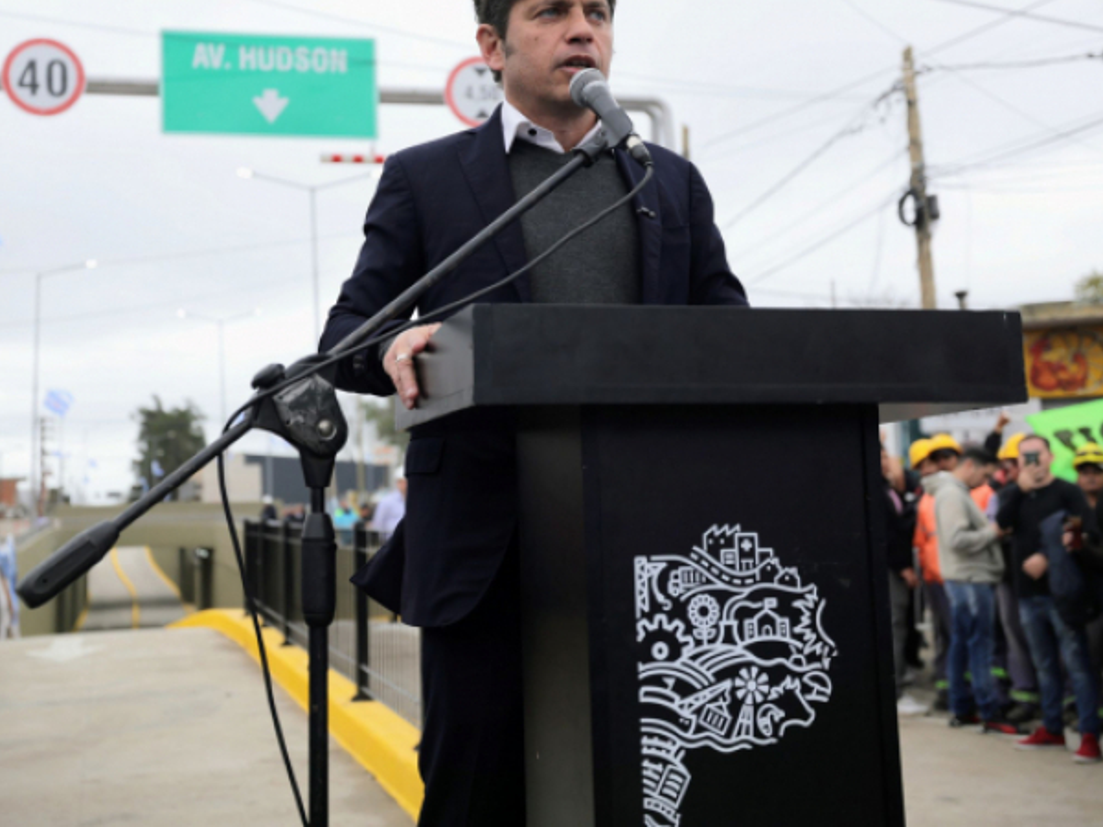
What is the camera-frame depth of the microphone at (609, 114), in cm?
211.1
